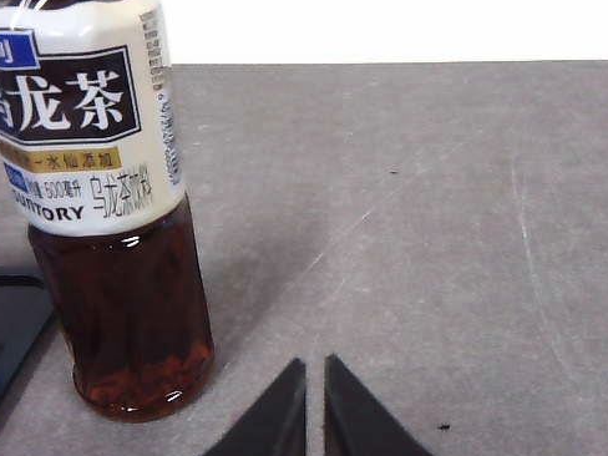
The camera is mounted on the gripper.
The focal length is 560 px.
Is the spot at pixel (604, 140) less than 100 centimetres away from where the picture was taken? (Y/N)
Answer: Y
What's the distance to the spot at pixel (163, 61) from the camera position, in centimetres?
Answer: 19.1
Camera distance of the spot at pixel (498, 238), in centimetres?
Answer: 36.7
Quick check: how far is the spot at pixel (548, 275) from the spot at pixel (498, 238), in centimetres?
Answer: 4.4
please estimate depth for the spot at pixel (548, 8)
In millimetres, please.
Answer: 648
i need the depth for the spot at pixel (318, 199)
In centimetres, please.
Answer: 41.2
